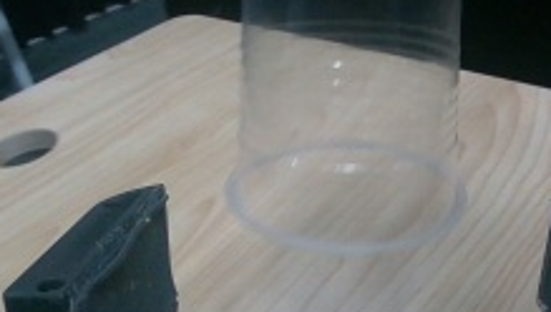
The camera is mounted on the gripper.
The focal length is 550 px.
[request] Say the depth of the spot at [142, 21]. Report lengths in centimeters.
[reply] Close to 237.6 cm.
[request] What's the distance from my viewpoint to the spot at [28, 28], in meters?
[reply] Close to 2.210 m.
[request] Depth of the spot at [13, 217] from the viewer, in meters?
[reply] 0.339 m.
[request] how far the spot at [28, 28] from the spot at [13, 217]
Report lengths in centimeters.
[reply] My estimate is 209.6 cm.
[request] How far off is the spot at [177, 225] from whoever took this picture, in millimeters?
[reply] Close to 315 mm.
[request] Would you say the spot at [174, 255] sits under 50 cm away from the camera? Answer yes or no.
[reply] yes
